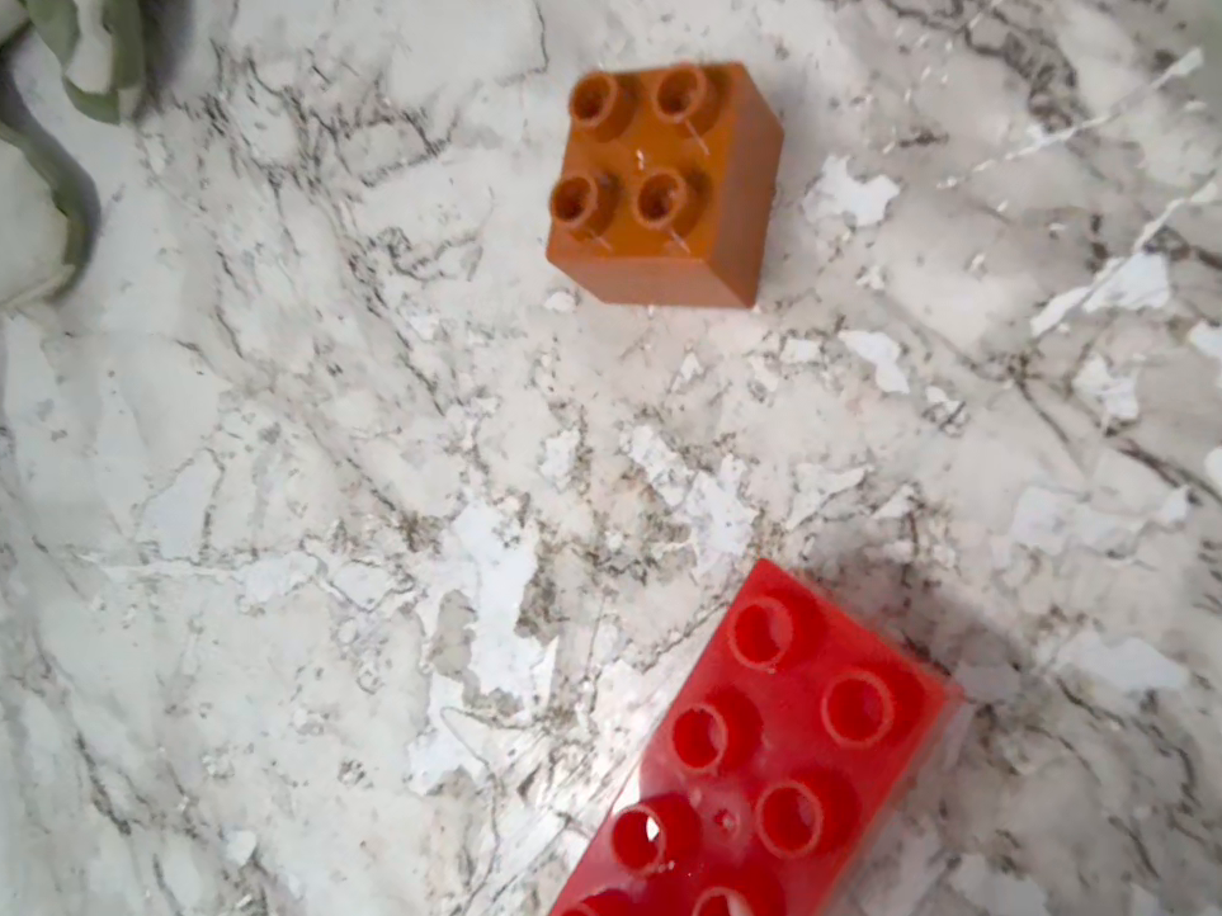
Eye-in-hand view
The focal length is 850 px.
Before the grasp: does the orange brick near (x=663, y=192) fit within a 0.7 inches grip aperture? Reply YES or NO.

NO

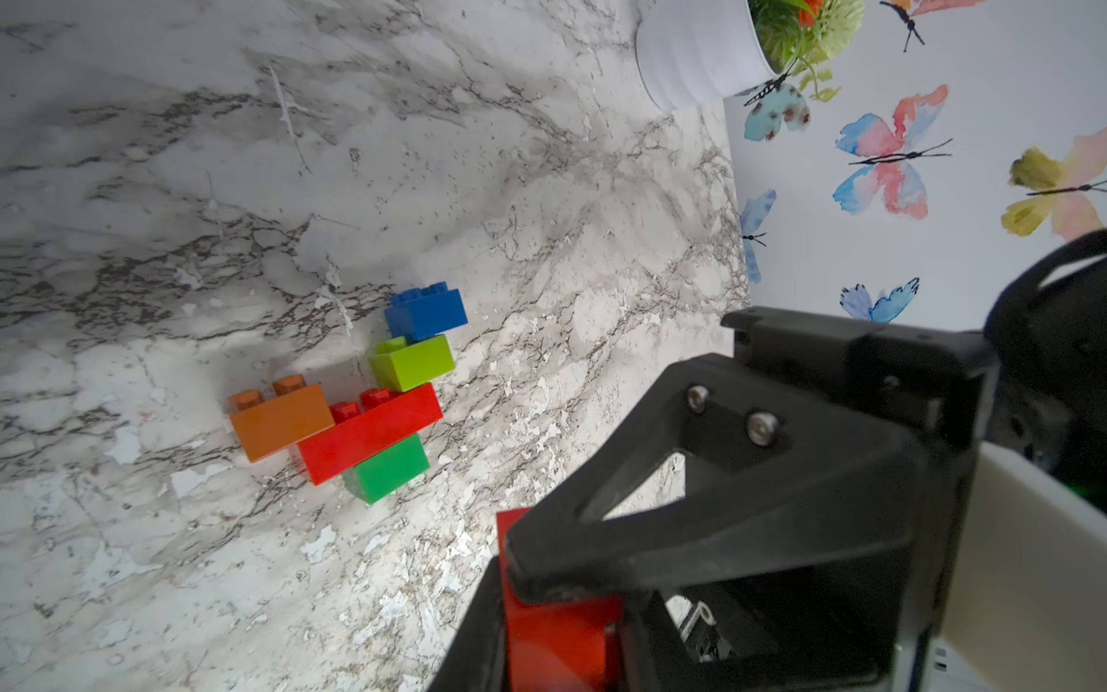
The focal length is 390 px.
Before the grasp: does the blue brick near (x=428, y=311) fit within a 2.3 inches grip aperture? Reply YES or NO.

YES

